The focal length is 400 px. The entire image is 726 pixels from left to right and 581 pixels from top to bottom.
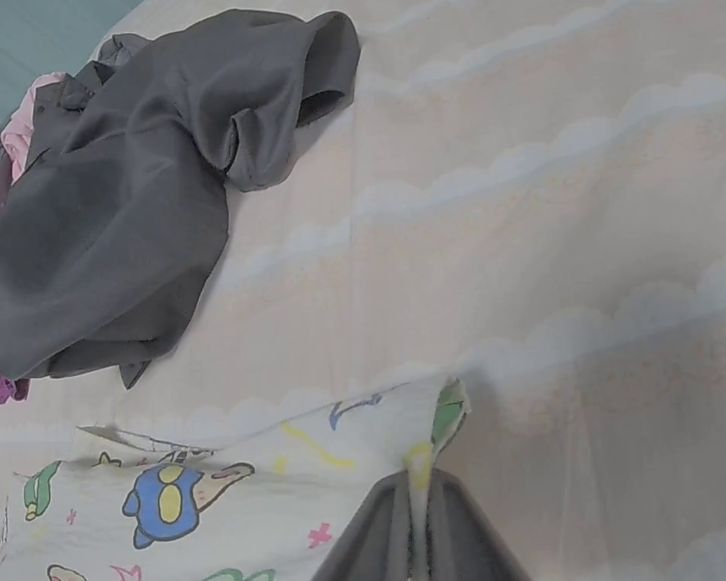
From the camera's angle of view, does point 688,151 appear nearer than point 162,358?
Yes

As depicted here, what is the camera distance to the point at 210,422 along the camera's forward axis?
6.88 inches

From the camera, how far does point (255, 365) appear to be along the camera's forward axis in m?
0.17

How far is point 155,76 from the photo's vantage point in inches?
8.36

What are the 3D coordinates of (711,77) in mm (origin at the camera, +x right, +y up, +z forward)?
(144, 89, 114)

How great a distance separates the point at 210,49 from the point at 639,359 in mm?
253

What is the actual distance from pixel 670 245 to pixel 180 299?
0.22 meters

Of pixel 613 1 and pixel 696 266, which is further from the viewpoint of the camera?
pixel 613 1

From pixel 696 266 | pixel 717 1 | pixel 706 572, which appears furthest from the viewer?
pixel 717 1

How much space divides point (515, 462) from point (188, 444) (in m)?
0.15

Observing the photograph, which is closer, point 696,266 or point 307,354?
point 696,266

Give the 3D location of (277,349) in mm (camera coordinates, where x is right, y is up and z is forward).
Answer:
(-37, -26, 171)

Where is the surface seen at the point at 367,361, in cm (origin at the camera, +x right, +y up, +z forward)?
(0.1, -2.6, 14.7)

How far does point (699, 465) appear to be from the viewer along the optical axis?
0.08 meters

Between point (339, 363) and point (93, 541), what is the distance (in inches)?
5.07

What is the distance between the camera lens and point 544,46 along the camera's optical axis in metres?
0.16

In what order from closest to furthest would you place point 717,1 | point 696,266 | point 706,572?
1. point 706,572
2. point 696,266
3. point 717,1

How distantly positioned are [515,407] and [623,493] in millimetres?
41

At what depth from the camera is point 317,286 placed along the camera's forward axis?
0.565 feet

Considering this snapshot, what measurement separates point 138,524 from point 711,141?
0.837 ft

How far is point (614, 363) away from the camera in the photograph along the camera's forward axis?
0.341 ft

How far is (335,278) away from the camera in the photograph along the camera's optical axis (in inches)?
6.64

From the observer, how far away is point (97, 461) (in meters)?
0.18
